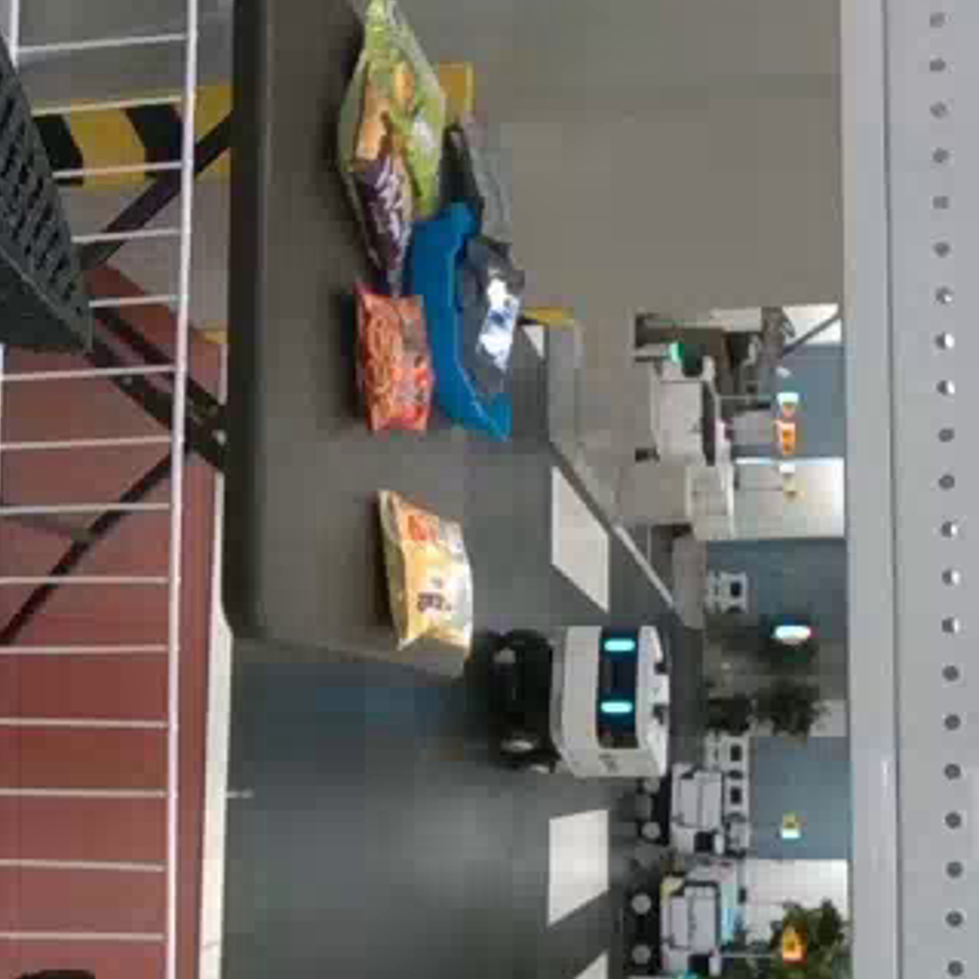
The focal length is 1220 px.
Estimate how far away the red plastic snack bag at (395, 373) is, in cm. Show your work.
Physical size: about 15.2 cm
Endpoints: (393, 298), (397, 426)
Size in pixels = sqrt((397 - 393)^2 + (426 - 298)^2) = 128 px
Depth = focal length * physical size / size in pixels = 1220 * 15.2 / 128 = 144.9 cm
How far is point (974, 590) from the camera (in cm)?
39.9
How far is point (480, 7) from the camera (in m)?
1.730
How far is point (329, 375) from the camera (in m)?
1.336
